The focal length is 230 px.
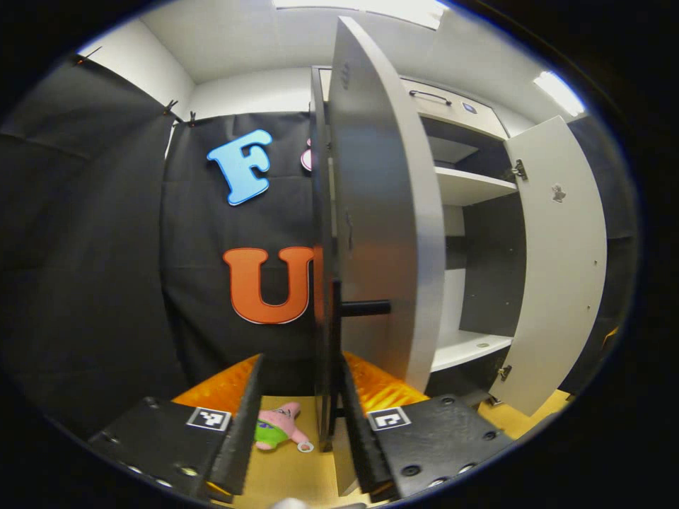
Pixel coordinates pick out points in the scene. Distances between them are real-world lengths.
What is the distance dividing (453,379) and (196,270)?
0.95 meters

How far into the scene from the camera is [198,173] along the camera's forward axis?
661 mm

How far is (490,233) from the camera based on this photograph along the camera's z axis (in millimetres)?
541

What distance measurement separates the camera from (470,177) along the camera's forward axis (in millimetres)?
373

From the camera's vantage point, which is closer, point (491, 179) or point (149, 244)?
point (491, 179)

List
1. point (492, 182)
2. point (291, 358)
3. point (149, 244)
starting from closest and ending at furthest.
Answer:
1. point (492, 182)
2. point (149, 244)
3. point (291, 358)

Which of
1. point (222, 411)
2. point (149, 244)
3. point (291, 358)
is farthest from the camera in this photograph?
point (291, 358)

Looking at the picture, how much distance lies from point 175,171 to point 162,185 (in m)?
0.08

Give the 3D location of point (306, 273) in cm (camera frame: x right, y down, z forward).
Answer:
(-10.9, 7.4, 74.4)

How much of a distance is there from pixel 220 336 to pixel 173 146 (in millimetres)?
861

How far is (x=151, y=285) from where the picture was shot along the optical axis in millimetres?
538

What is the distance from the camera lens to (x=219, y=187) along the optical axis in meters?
0.68

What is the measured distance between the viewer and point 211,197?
2.212 ft

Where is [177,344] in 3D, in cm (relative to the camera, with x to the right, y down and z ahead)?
(-57.4, 37.9, 60.6)

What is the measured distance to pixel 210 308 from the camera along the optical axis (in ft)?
2.16

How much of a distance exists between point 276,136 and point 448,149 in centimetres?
61.0

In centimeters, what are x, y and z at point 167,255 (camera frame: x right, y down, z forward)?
(-58.4, 0.2, 61.4)

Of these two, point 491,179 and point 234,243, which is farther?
point 234,243

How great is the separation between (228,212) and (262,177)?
18.4 cm

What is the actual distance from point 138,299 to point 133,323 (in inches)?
3.56

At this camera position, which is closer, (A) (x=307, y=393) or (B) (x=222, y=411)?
(B) (x=222, y=411)

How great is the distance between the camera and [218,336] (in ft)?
2.16

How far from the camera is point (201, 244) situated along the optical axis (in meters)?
0.66
